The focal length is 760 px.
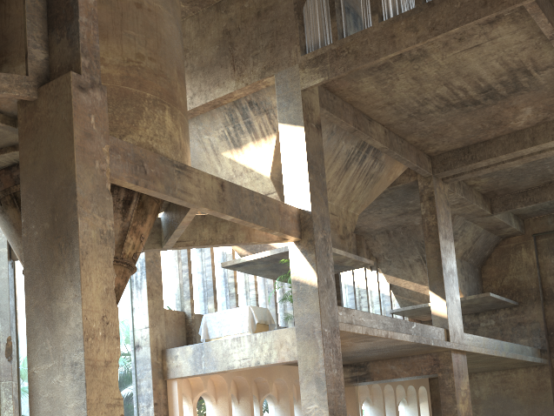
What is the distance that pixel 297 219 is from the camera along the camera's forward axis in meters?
15.8

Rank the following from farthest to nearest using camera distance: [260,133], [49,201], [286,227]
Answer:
[260,133]
[286,227]
[49,201]

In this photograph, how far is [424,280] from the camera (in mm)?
28497

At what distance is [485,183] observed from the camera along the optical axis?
1001 inches

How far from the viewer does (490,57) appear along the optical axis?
17.4 metres

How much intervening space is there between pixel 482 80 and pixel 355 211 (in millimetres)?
5047

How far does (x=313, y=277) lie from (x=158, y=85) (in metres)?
4.89

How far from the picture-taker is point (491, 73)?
1810cm

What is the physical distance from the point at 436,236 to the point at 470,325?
31.4 feet

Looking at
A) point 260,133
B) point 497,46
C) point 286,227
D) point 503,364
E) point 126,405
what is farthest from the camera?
point 126,405

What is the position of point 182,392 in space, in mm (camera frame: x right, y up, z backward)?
(-2207, -4293, -17487)

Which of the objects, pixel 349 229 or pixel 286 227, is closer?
pixel 286 227

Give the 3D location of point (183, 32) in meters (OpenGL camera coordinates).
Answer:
(-2.20, 4.01, -18.76)

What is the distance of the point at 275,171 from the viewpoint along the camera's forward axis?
18.4m

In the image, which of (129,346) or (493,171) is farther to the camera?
(129,346)

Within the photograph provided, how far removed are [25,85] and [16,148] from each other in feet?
6.06

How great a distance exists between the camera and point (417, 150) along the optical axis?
72.0 ft

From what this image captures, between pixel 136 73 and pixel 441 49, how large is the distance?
22.9 feet

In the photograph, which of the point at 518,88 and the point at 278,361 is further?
the point at 518,88

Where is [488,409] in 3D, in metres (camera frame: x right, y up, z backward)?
(8.10, -7.65, -29.11)

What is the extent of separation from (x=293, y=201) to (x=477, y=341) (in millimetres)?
9962

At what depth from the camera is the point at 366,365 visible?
2229cm

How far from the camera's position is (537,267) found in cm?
2955
